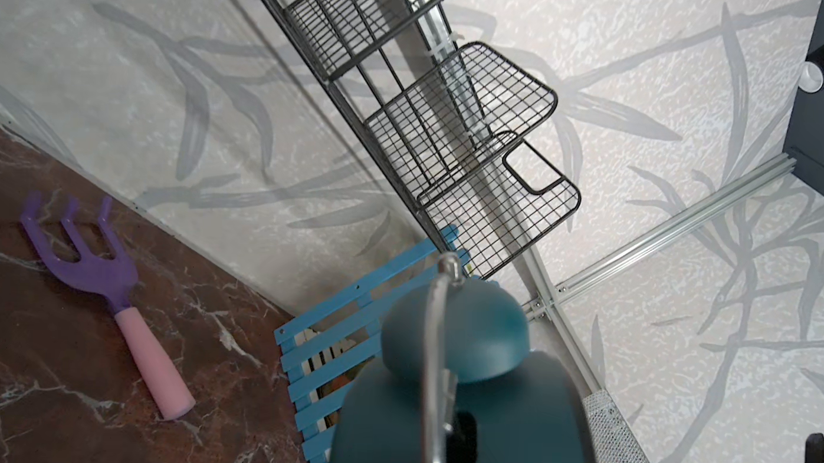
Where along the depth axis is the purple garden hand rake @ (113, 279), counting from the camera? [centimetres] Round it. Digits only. 37
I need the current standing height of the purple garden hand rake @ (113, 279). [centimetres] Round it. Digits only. 2
